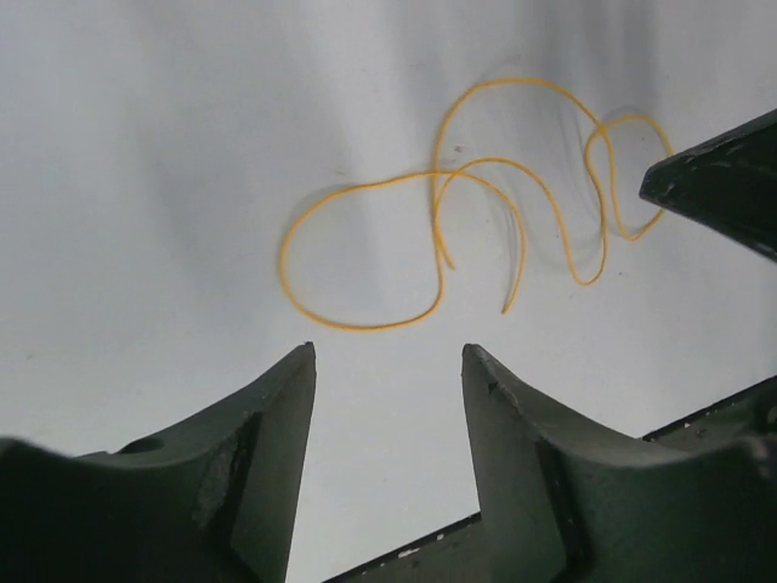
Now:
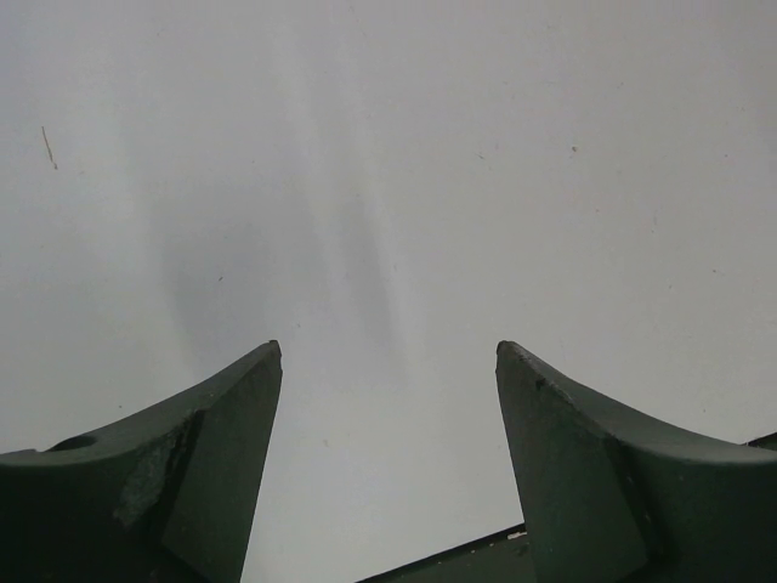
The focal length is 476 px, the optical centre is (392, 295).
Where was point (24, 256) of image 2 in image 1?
out of view
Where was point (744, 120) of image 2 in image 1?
[667, 94]
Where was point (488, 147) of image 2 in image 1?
[352, 159]
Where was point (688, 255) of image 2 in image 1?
[593, 260]
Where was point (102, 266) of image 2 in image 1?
out of view
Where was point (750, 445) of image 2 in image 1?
[645, 440]
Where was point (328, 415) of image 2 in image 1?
hidden
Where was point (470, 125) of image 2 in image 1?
[326, 133]
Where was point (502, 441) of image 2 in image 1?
[389, 472]
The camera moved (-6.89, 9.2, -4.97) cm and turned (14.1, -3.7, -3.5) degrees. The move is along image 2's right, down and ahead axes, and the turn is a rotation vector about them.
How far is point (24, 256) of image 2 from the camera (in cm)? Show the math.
Match in image 1: out of view, so can't triangulate
Estimated depth ≈ 27.8 cm
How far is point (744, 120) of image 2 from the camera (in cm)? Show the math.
Match in image 1: (667, 94)
Lens distortion: small
With the camera's turn undone = (667, 94) rotated by (-14.1, 3.7, 3.5) degrees = (698, 233)
Shift in y = 233 − 120 = 113 px
Pixels from centre = 233 − 295 = -62 px
Depth = (focal length × move down − pixels from centre × move ahead) ÷ shift = (476 × 9.2 − (-62) × (-4.97)) ÷ 113 = (4379.2 − 308.14) ÷ 113 = 4071.06 ÷ 113 = 36.0 cm
